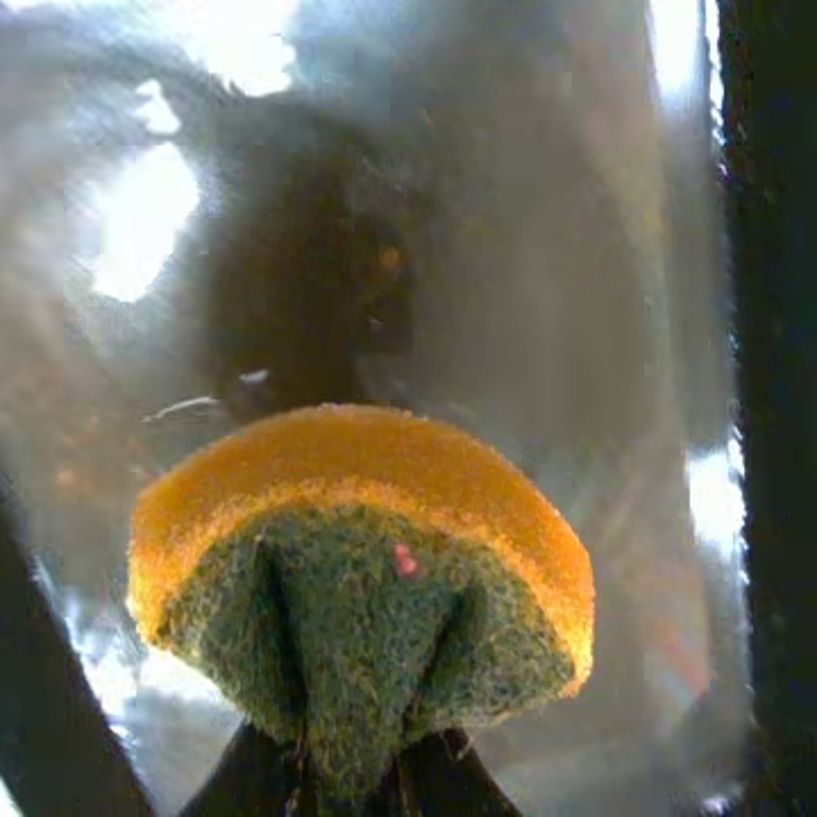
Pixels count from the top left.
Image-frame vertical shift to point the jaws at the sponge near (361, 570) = up
